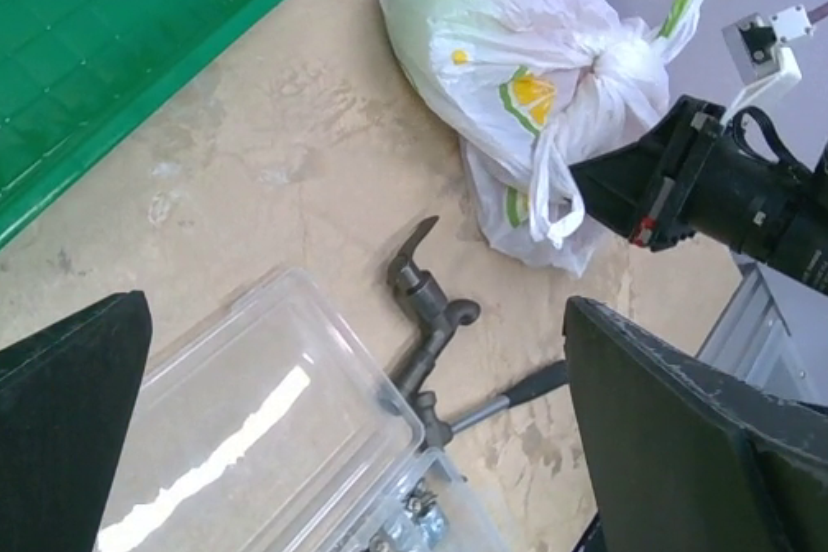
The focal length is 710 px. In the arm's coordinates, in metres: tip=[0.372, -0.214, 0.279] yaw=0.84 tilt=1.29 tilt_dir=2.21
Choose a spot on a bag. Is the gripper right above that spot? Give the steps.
Bag: pixel (536, 73)
Going straight down, the gripper lands at: (60, 404)
Error right in the picture ≈ 0.273 m
Error up in the picture ≈ 0.247 m
Picture right, in the arm's axes = (cos(yaw), sin(yaw)) = (cos(0.84), sin(0.84)) = (0.667, 0.745)
Picture up, in the arm's axes = (-sin(yaw), cos(yaw)) = (-0.745, 0.667)
Move = error right × picture right + error up × picture up = 0.273 × (0.667, 0.745) + 0.247 × (-0.745, 0.667) = (-0.002, 0.368) m
Goal = tip + move = (0.372, -0.214) + (-0.002, 0.368) = (0.370, 0.154) m
Distance to move = √((-0.002)² + 0.368²) = 0.368 m
Lined up (within 0.02 m)? 0.368 ≥ 0.02, so no
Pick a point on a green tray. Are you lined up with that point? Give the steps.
Green tray: pixel (28, 12)
Going straight down, the gripper lands at: (60, 404)
Error right in the picture ≈ -0.053 m
Error up in the picture ≈ 0.204 m
Picture right, in the arm's axes = (cos(yaw), sin(yaw)) = (cos(0.84), sin(0.84)) = (0.667, 0.745)
Picture up, in the arm's axes = (-sin(yaw), cos(yaw)) = (-0.745, 0.667)
Move = error right × picture right + error up × picture up = -0.053 × (0.667, 0.745) + 0.204 × (-0.745, 0.667) = (-0.187, 0.097) m
Goal = tip + move = (0.372, -0.214) + (-0.187, 0.097) = (0.185, -0.117) m
Distance to move = √((-0.187)² + 0.097²) = 0.211 m
Lined up (within 0.02 m)? 0.211 ≥ 0.02, so no
